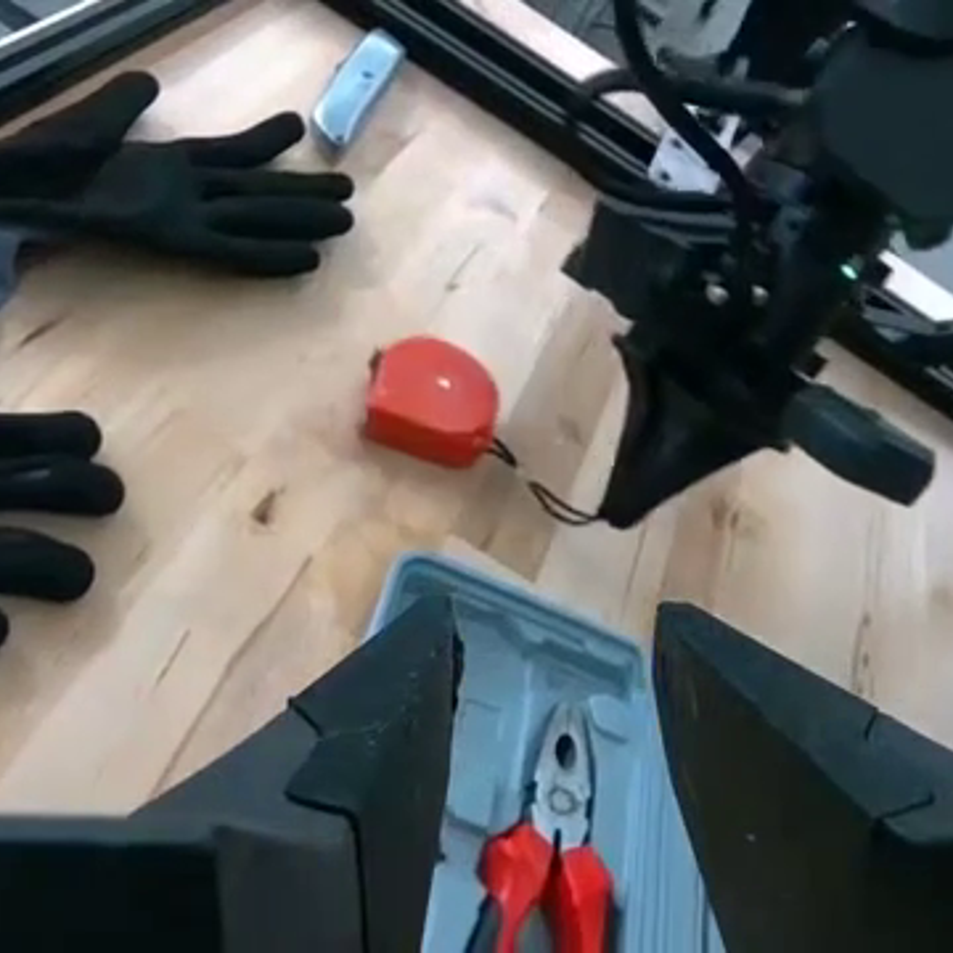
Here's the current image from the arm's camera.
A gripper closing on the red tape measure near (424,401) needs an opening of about 6 cm.
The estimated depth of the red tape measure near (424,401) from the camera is 38 cm.
